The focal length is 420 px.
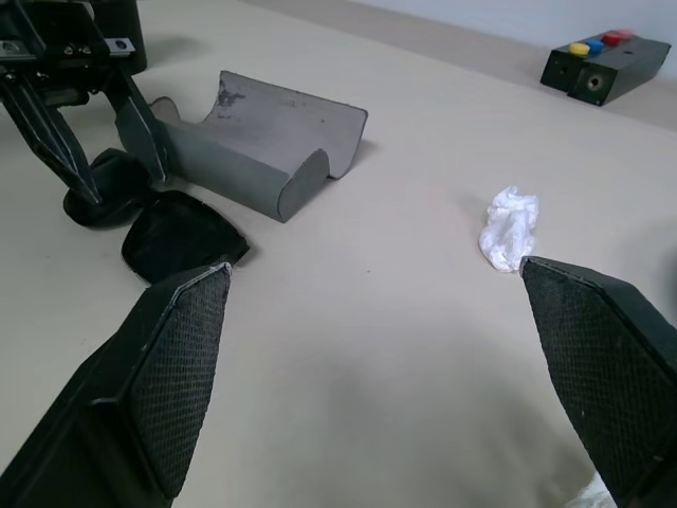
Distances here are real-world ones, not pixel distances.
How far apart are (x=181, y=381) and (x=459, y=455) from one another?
128 mm

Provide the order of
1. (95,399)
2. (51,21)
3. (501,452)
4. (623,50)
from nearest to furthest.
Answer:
(95,399) → (501,452) → (51,21) → (623,50)

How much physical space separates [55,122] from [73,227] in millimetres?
65

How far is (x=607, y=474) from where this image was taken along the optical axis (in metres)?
0.07

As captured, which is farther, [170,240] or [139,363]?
[170,240]

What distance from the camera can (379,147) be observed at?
35.0 centimetres

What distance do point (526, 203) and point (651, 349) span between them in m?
0.21

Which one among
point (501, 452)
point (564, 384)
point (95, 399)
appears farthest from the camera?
point (501, 452)

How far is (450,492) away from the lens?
5.93 inches

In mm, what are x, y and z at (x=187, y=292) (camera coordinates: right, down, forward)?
(-27, 7, 76)

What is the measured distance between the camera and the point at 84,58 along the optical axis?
0.774 ft

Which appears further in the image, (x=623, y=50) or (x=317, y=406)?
(x=623, y=50)

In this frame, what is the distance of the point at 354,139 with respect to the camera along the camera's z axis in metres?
0.32

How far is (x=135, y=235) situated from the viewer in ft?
0.76

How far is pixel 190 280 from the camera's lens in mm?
79

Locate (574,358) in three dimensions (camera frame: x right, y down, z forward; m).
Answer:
(0.045, 0.020, 0.079)

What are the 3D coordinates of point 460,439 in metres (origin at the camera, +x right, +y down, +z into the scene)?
(0.049, 0.074, 0.163)

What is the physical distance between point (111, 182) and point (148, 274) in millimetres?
73

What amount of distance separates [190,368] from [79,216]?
217 mm

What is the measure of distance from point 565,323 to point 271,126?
29.7 cm

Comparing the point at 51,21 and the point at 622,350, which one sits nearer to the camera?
the point at 622,350

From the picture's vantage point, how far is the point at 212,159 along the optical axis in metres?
0.26

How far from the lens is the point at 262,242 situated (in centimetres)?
25.3
